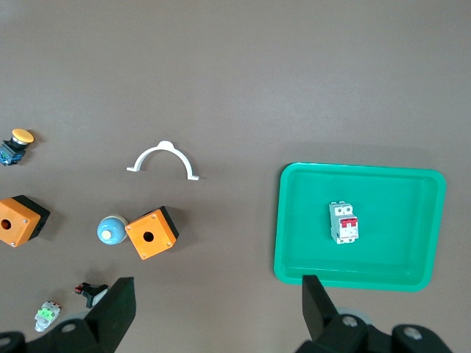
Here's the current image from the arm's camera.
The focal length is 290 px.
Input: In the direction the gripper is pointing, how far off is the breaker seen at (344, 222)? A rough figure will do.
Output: 37 cm in the pointing direction.
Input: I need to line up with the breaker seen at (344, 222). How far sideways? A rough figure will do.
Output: 22 cm to the right.
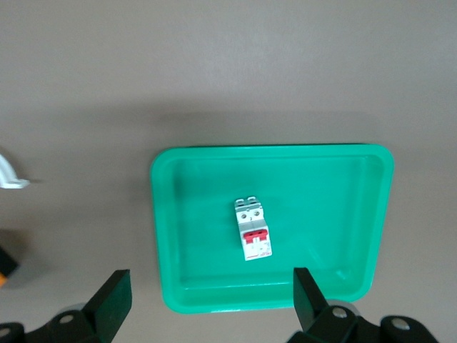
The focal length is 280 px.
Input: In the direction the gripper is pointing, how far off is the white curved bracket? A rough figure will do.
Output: 20 cm in the pointing direction.
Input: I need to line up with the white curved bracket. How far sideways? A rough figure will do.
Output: 27 cm to the left.
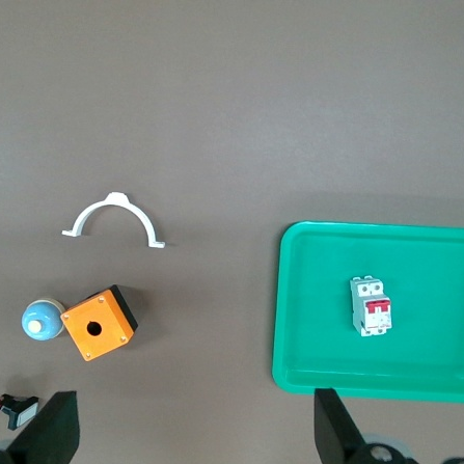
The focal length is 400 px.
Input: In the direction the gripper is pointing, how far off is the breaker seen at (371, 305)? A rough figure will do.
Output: 37 cm in the pointing direction.
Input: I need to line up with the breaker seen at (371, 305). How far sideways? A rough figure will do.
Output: 22 cm to the right.
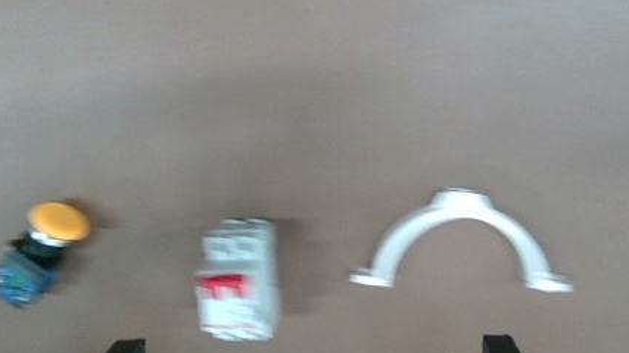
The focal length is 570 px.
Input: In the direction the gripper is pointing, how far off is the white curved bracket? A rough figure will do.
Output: 25 cm in the pointing direction.
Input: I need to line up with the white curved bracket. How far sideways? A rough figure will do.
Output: 9 cm to the right.
